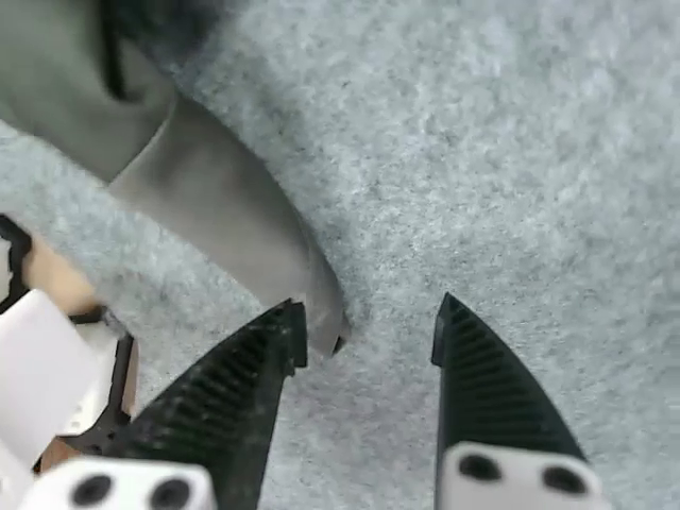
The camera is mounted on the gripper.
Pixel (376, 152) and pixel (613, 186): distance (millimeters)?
The actual distance between pixel (376, 152) and pixel (613, 186) is close to 77 millimeters.
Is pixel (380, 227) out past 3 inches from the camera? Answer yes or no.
Yes.
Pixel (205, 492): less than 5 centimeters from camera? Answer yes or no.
No.
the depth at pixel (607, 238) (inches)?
Pixel (607, 238) is at a depth of 6.5 inches.
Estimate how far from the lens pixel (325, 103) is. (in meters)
Relative to the camera, pixel (325, 103) sits at a depth of 0.152 meters.
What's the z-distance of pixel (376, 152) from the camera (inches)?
The range from the camera to pixel (376, 152) is 6.2 inches.
